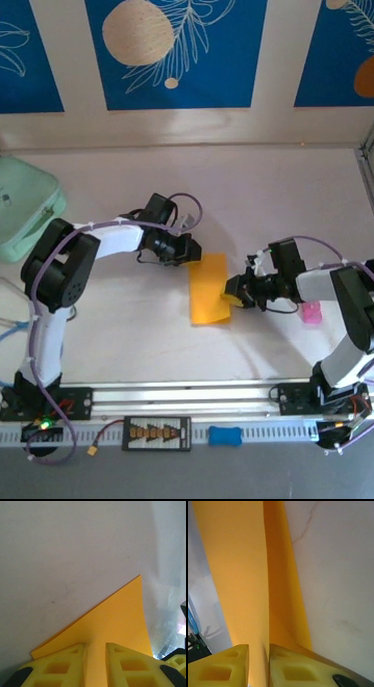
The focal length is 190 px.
- Find the depth of the paper near (x=236, y=555). Measure in cm. No need to be exact. Don't use digits.
- eleven centimetres
- Does the end effector need a leftward or rightward shift to align with the paper near (x=236, y=555)?
- left
